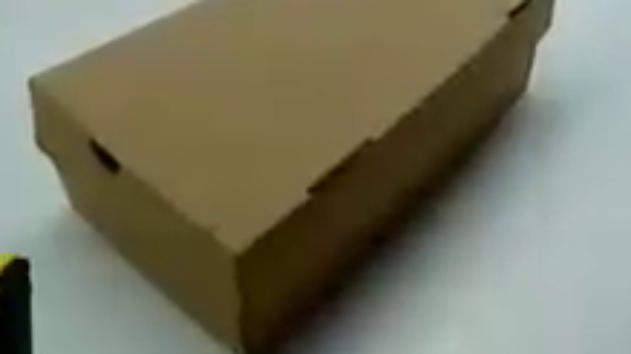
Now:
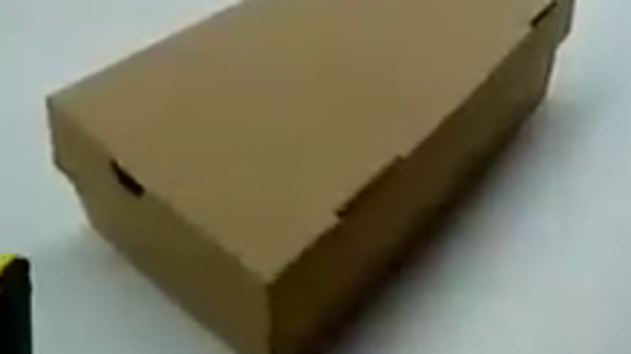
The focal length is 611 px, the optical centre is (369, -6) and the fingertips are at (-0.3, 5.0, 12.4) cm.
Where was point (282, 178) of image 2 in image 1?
[256, 158]
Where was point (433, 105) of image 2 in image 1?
[406, 91]
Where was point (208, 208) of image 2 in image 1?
[183, 184]
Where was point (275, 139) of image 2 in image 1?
[251, 119]
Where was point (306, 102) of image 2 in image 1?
[283, 85]
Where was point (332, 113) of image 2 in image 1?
[308, 96]
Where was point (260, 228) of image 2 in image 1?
[234, 206]
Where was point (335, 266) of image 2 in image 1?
[311, 241]
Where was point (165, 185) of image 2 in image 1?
[141, 162]
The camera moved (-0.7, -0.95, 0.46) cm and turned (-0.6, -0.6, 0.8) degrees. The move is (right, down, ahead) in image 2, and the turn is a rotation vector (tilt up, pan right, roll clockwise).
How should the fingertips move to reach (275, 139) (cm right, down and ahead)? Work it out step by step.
Match in image 1: (251, 119)
Lens distortion: small
Corrected for the turn = (251, 119) rotated by (0.6, 0.6, -0.8) degrees = (260, 114)
Parallax in y = 114 - 139 = -25 px
Pixels from centre = 114 - (-6) = 120 px
Depth = (focal length × move down - pixels from centre × move ahead) / parallax = (611 × (-0.95) - 120 × 0.46) / (-25) = (-580.45 - 55.2) / (-25) = -635.65 / (-25) = 25.4 cm
Right of the camera ≈ -4.0 cm
Down from the camera ≈ 6.2 cm
Offset = (right, down, depth) - fingertips = (-4.0, 6.2, 25.4) - (-0.3, 5.0, 12.4) = (-3.7, 1.2, 13.0) cm
Between the fingers? no
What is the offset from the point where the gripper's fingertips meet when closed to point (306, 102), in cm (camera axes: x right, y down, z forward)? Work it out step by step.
Match in image 1: (283, 85)
Lens distortion: small
Corrected for the turn = (283, 85) rotated by (0.6, 0.6, -0.8) degrees = (291, 79)
Parallax in y = 79 - 102 = -23 px
Pixels from centre = 79 - (-6) = 85 px
Depth = (focal length × move down - pixels from centre × move ahead) / parallax = (611 × (-0.95) - 85 × 0.46) / (-23) = (-580.45 - 39.1) / (-23) = -619.55 / (-23) = 26.9 cm
Right of the camera = (x - centre x) × depth / focal length = (306 - 369) × 26.9 / 611 = -2.8 cm
Down from the camera = (y - centre y) × depth / focal length = (102 - (-6)) × 26.9 / 611 = 4.8 cm
Offset = (right, down, depth) - fingertips = (-2.8, 4.8, 26.9) - (-0.3, 5.0, 12.4) = (-2.5, -0.2, 14.5) cm
Between the fingers? no
